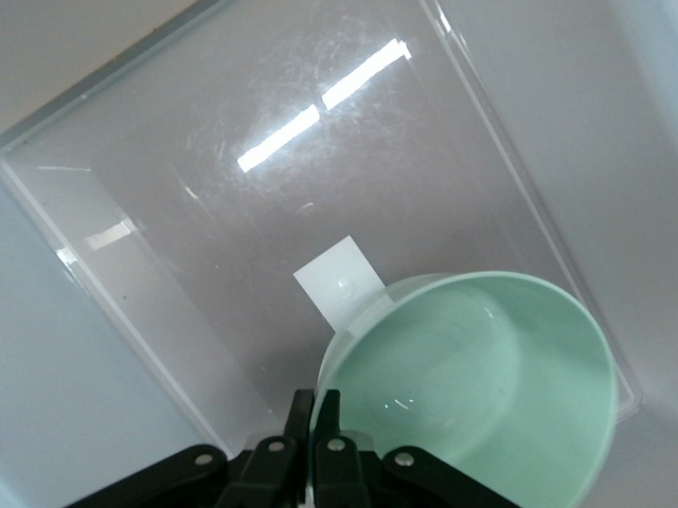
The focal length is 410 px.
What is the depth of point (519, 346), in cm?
18.6
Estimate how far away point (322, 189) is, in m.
0.201
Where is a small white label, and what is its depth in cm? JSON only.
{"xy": [339, 280], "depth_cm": 20.9}
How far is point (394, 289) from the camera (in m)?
0.194
